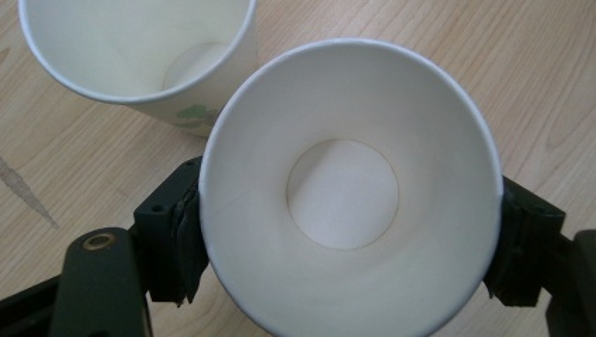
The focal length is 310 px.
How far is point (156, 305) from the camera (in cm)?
15.2
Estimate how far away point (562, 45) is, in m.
0.17
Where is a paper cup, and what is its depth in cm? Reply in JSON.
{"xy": [352, 190], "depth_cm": 13.2}
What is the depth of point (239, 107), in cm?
8.0
